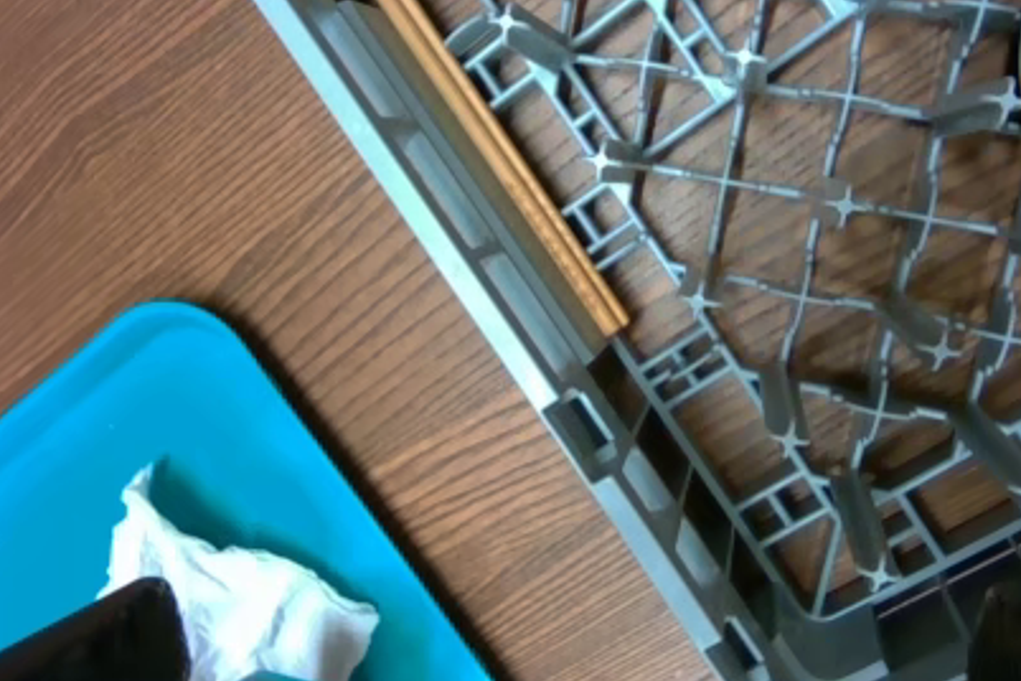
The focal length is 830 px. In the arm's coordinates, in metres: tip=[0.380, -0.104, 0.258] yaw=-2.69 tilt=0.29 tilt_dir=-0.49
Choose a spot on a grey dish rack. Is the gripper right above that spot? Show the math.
Grey dish rack: pixel (831, 649)
Spot straight below the gripper: (685, 291)
Offset right in the image ≈ 0.064 m
Offset up in the image ≈ -0.134 m
Image right, in the arm's axes = (cos(yaw), sin(yaw)) = (cos(-2.69), sin(-2.69)) = (-0.900, -0.436)
Image up, in the arm's axes = (-sin(yaw), cos(yaw)) = (0.436, -0.900)
Move = offset right × image right + offset up × image up = 0.064 × (-0.900, -0.436) + (-0.134) × (0.436, -0.900) = (-0.116, 0.093) m
Target = tip + move = (0.380, -0.104) + (-0.116, 0.093) = (0.264, -0.011) m
Length of the move = √((-0.116)² + 0.093²) = 0.149 m
Lined up (within 0.02 m)? 0.149 ≥ 0.02, so no
